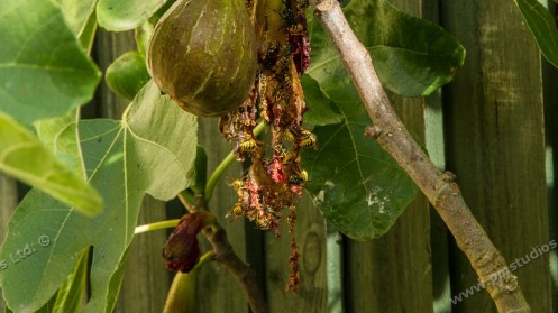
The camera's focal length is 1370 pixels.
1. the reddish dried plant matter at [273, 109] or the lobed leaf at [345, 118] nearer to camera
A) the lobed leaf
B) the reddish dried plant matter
B) the reddish dried plant matter
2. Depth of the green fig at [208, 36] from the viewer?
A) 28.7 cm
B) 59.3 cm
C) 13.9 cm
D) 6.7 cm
B) 59.3 cm
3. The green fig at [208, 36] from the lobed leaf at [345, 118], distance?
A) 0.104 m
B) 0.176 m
B) 0.176 m
